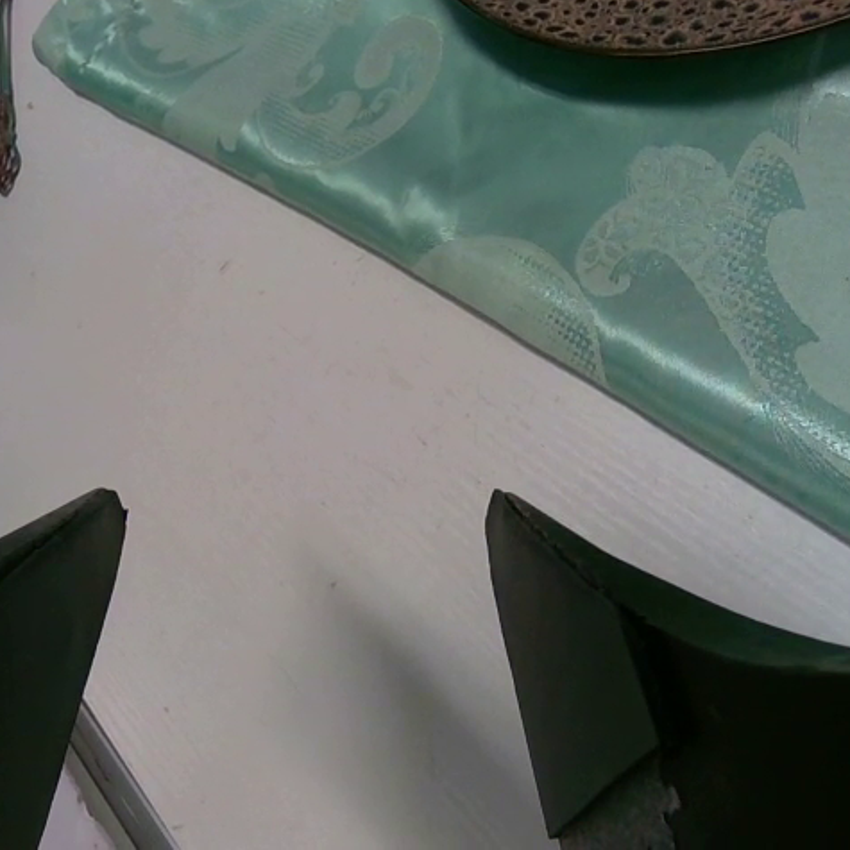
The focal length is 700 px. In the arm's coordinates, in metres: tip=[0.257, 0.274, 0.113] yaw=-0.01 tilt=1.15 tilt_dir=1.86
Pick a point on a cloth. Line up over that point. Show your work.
Cloth: pixel (680, 224)
Going straight down, the gripper lands at: (479, 526)
Gap right in the picture: about 0.068 m
Gap up in the picture: about 0.086 m
Picture right, in the arm's axes = (cos(yaw), sin(yaw)) = (cos(-0.01), sin(-0.01)) = (1.000, -0.010)
Picture up, in the arm's axes = (-sin(yaw), cos(yaw)) = (0.010, 1.000)
Move = gap right * picture right + gap up * picture up = 0.068 * (1.000, -0.010) + 0.086 * (0.010, 1.000) = (0.069, 0.085) m
New position = tip + move = (0.257, 0.274) + (0.069, 0.085) = (0.326, 0.359) m
Length of the move = sqrt(0.069^2 + 0.085^2) = 0.109 m
Lined up before moving (within 0.02 m)? 0.109 >= 0.02, so no
